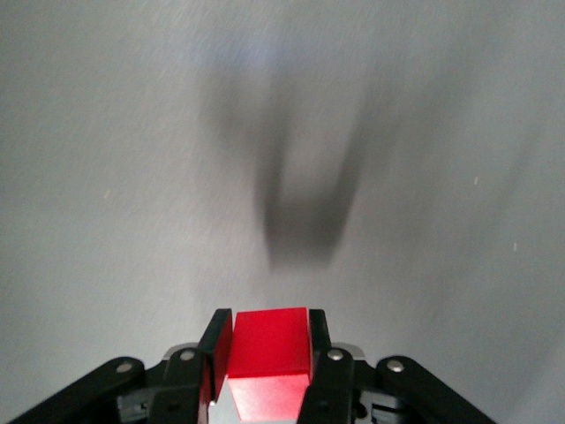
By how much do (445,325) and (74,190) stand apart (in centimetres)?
25.1

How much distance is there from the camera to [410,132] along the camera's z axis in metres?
0.178

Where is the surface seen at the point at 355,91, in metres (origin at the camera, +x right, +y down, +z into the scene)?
(0.035, -0.060, 0.167)

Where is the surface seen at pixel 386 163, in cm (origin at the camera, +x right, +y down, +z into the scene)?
(5.5, -2.7, 18.4)

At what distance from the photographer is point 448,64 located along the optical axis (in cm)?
16.3

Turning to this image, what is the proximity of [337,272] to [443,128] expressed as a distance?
0.102m

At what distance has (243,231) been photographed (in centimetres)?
19.9

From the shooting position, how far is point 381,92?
0.168 metres

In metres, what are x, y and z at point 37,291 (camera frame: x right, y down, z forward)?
(-0.154, 0.048, 0.210)

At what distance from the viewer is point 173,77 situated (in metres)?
0.160

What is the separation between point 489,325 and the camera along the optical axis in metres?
0.243

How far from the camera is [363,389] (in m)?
0.106

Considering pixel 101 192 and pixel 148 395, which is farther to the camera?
pixel 101 192

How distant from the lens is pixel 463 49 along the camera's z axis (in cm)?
16.1

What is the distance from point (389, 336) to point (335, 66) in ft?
0.602

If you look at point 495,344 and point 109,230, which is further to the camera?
point 495,344

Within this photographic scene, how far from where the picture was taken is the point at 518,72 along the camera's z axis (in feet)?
0.547

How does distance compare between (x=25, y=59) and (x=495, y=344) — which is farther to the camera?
(x=495, y=344)

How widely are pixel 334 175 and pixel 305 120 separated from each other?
0.034m

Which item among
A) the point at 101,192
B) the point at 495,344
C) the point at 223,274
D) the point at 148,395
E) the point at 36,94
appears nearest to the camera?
the point at 148,395

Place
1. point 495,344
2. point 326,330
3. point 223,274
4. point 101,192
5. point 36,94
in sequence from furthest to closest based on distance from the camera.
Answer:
point 495,344 → point 223,274 → point 101,192 → point 36,94 → point 326,330

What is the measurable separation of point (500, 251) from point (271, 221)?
0.147 meters

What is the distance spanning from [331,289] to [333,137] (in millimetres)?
99
